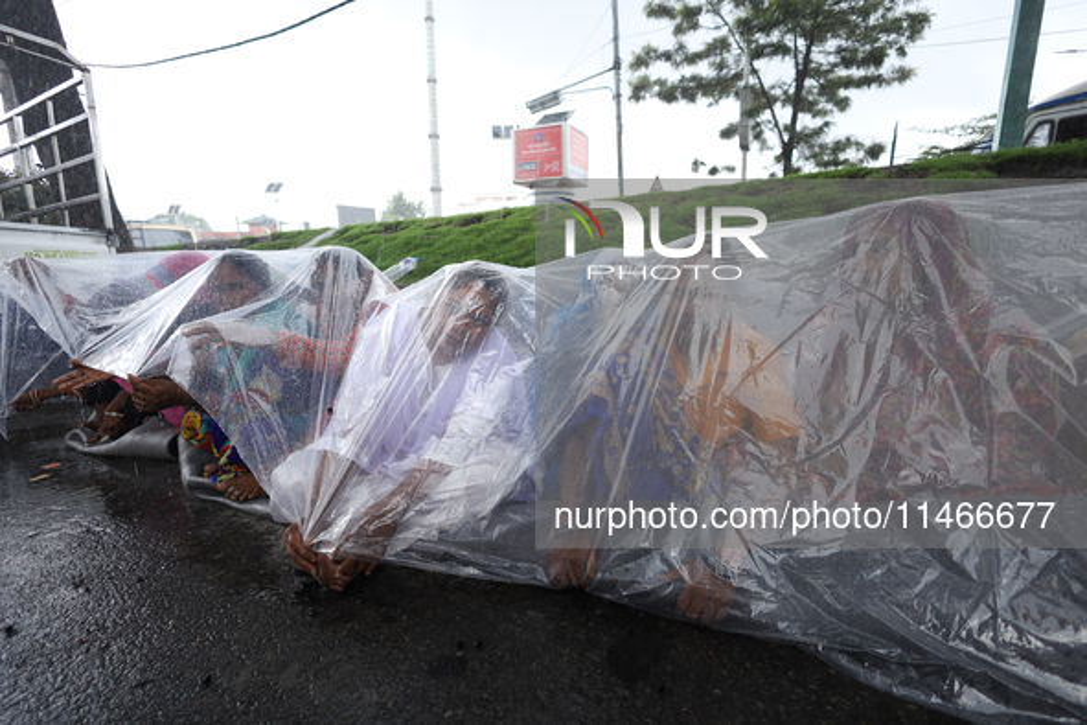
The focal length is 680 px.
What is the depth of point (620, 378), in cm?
174.7
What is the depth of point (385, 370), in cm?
195.2
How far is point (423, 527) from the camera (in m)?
1.811
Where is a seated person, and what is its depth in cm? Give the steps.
Location: (674, 433)
Edges: (640, 587), (710, 260)
Size in the image = √((710 − 640)² + (587 − 260)²) = 334 px
Real size ≈ 85.0 cm
Depth = focal length × real size ÷ size in the image = 680 × 85.0 ÷ 334 = 173.1 cm
